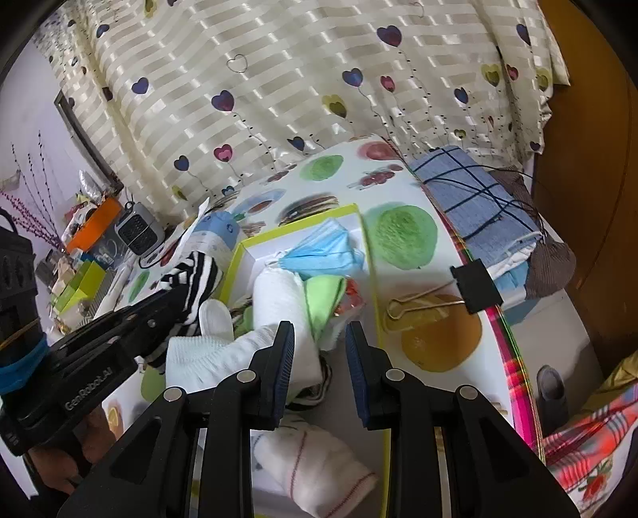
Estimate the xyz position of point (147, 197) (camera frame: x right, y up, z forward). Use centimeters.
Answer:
(-49.7, 20.4, 57.3)

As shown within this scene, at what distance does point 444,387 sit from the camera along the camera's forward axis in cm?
13.4

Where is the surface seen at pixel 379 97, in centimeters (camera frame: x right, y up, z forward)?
(14.8, 40.3, 46.7)

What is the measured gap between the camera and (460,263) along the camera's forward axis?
18.9 centimetres

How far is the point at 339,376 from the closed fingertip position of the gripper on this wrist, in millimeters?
63

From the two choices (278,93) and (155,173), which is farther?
(155,173)

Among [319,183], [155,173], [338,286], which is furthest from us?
[155,173]

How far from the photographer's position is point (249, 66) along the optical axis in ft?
1.33

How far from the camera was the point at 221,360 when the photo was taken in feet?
0.35

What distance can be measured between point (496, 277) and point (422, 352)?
405 mm

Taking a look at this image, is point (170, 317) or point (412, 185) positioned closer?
point (170, 317)

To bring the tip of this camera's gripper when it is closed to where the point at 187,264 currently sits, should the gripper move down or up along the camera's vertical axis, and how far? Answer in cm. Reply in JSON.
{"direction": "up", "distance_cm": 3.8}

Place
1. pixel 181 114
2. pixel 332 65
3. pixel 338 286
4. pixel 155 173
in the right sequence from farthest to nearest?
pixel 155 173
pixel 181 114
pixel 332 65
pixel 338 286

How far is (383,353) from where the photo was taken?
0.09 metres

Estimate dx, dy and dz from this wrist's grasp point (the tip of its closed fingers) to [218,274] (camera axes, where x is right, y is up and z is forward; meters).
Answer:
(-0.067, 0.032, 0.025)

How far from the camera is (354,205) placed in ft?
0.81

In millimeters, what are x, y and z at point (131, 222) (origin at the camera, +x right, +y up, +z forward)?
(-468, 112, 480)

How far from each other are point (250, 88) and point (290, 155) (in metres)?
0.22

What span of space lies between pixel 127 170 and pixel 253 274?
1.902 ft

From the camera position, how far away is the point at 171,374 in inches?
4.14

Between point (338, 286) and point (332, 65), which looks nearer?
point (338, 286)

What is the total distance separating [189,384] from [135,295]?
474 millimetres

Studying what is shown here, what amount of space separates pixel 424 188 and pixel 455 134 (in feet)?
1.49

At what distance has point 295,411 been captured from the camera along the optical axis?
0.14 metres

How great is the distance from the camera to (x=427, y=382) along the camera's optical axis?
14.1 centimetres

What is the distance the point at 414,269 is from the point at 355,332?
0.409ft

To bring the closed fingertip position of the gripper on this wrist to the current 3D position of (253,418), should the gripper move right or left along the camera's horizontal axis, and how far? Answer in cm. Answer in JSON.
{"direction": "left", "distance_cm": 2.1}
